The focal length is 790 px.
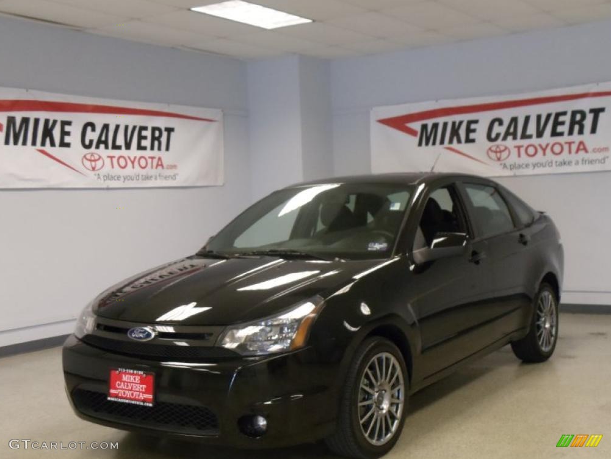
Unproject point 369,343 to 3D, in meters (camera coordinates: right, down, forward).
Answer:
(0.28, 0.50, 3.45)

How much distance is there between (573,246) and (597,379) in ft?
9.61

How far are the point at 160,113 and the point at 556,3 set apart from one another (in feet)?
12.5

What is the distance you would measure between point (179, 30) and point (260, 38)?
33.7 inches

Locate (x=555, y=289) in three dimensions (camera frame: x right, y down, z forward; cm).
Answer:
(174, 42, 549)

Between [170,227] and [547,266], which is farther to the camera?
[170,227]

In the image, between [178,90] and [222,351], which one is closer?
[222,351]

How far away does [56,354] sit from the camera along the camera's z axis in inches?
251

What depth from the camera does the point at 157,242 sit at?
7745 millimetres

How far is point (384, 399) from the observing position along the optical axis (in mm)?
3563

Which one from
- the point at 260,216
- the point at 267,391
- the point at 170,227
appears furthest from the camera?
the point at 170,227

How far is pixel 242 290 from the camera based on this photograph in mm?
3462

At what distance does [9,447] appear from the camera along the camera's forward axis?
3996 mm

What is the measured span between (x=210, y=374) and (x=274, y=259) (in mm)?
926

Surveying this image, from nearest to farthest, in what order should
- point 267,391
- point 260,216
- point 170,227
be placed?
point 267,391, point 260,216, point 170,227

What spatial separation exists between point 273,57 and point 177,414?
5905mm

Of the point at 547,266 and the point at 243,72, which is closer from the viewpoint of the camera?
the point at 547,266

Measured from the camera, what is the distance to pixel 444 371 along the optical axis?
4089 mm

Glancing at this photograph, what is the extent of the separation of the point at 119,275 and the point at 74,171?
1.06 meters

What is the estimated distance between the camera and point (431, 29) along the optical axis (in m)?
7.41

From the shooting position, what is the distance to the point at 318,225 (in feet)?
13.9

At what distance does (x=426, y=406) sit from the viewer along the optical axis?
4359mm

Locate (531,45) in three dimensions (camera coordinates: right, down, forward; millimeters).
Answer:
(2215, -1802, 7716)
